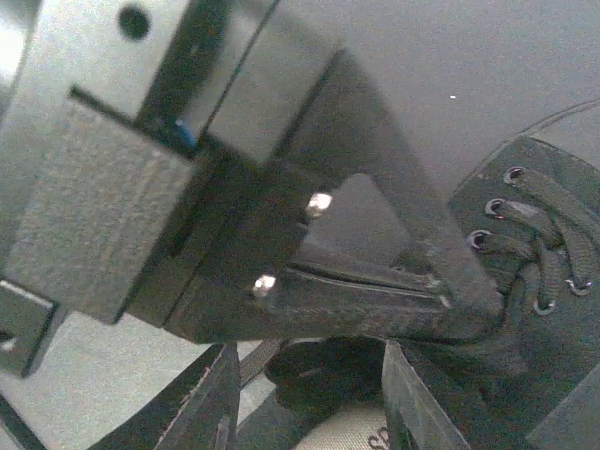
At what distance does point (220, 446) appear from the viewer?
3.53 inches

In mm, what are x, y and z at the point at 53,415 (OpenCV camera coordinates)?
(-120, 93, 186)

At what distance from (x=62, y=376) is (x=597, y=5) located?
370mm

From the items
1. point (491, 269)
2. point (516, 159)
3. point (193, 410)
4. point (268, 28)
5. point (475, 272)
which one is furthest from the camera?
point (516, 159)

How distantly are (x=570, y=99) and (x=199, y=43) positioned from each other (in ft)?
0.789

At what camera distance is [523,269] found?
0.437ft

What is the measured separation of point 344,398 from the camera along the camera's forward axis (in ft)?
0.453

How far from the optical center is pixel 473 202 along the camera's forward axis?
157 millimetres

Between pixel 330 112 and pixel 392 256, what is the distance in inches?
5.47

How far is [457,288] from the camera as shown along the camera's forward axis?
9.5 centimetres

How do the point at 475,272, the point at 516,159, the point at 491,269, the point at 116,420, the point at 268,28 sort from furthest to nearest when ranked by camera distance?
1. the point at 116,420
2. the point at 516,159
3. the point at 491,269
4. the point at 475,272
5. the point at 268,28

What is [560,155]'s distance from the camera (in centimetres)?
15.2

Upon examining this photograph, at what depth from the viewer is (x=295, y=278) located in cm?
9.6

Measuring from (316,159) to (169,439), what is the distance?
0.052 metres

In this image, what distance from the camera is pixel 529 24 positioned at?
23.9 cm

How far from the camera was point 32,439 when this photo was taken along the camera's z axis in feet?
0.600

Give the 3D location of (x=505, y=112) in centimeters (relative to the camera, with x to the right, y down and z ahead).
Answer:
(11.5, -6.3, 21.6)

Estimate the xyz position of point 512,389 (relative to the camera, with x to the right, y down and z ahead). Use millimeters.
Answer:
(73, 56, 131)

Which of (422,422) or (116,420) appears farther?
(116,420)

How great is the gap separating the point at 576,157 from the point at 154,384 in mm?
208

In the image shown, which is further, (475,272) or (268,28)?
(475,272)

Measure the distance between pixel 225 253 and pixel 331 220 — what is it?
137mm

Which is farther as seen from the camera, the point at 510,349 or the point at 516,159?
the point at 516,159
